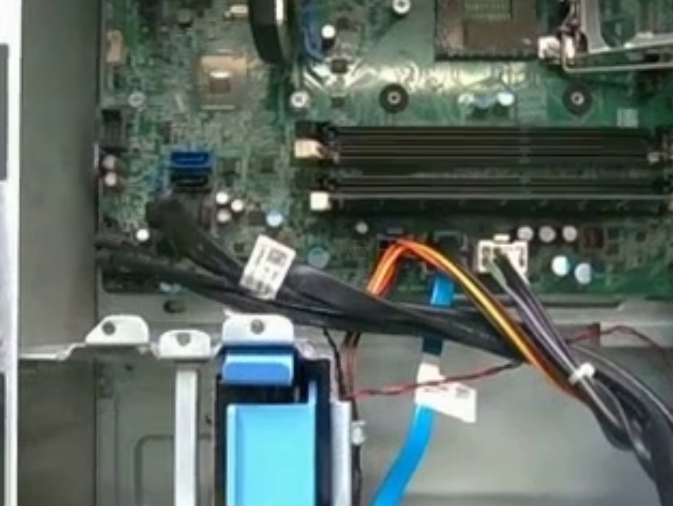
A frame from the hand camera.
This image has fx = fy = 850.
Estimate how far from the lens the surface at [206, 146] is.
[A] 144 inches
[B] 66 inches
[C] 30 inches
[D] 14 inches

D

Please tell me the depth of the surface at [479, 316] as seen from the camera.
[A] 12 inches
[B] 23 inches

A

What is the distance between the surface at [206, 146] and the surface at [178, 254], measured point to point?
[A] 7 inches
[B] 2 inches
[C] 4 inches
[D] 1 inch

B

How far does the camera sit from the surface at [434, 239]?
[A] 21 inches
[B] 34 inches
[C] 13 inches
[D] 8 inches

C

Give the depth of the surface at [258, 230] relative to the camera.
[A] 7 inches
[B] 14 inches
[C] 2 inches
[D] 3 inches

B

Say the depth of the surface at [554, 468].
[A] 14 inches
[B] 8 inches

A

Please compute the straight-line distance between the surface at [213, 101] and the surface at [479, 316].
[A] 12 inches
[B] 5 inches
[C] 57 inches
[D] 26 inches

B

